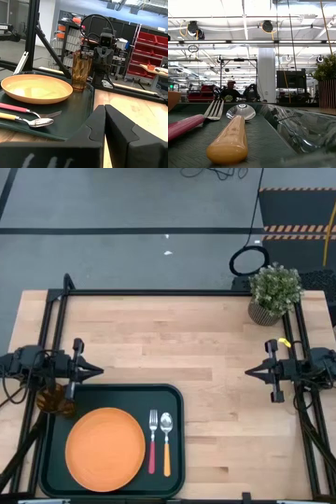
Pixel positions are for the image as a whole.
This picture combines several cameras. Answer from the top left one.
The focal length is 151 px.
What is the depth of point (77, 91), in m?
0.669
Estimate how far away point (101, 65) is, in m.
0.728
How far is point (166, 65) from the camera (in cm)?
255.1
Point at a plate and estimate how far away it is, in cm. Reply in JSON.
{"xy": [36, 88], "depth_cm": 59.2}
